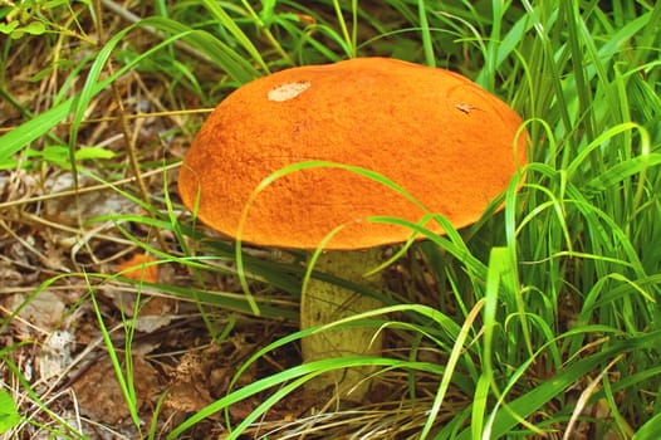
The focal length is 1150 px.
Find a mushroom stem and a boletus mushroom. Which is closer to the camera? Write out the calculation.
Mushroom stem: at (339, 308), depth ≈ 49.7 cm
Boletus mushroom: at (357, 133), depth ≈ 42.7 cm
Compare the depths: 42.7 < 49.7
Answer: boletus mushroom
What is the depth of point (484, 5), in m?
0.633
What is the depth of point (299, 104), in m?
0.443
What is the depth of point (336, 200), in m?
0.417
